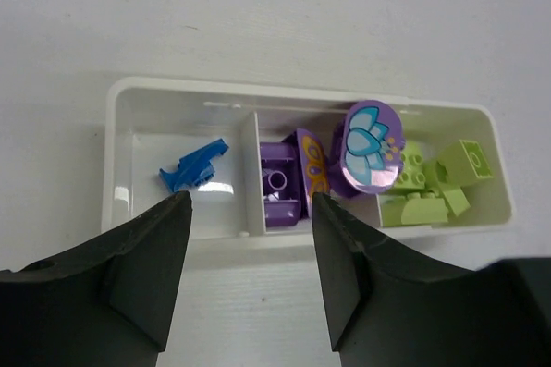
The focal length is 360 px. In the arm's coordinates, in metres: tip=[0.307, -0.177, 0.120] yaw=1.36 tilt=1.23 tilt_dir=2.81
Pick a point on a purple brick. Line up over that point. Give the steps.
Purple brick: pixel (280, 185)
Going straight down, the gripper lands at: (211, 232)
Gap right in the image ~ 0.043 m
Gap up in the image ~ 0.032 m
Image right, in the arm's axes = (cos(yaw), sin(yaw)) = (cos(1.36), sin(1.36)) = (0.209, 0.978)
Image up, in the arm's axes = (-sin(yaw), cos(yaw)) = (-0.978, 0.209)
Move = gap right * image right + gap up * image up = 0.043 * (0.209, 0.978) + 0.032 * (-0.978, 0.209) = (-0.022, 0.049) m
New position = tip + move = (0.307, -0.177) + (-0.022, 0.049) = (0.285, -0.128) m
Length of the move = sqrt((-0.022)**2 + 0.049**2) = 0.054 m
Lined up already (within 0.02 m)? 0.054 >= 0.02, so no
